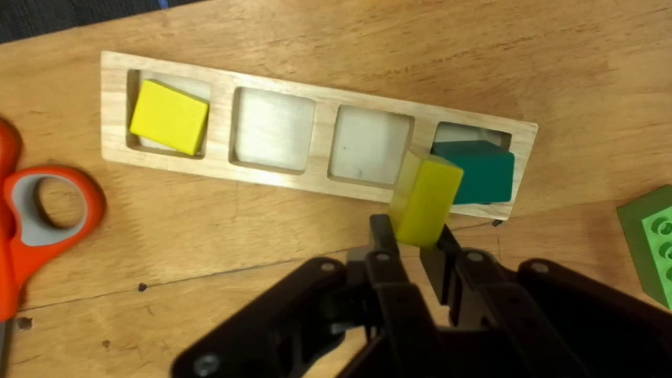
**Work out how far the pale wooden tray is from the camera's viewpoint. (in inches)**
7.9 inches or so.

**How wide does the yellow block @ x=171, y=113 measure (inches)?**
Approximately 1.3 inches.

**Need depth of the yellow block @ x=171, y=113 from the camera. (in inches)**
I'd say 7.4 inches.

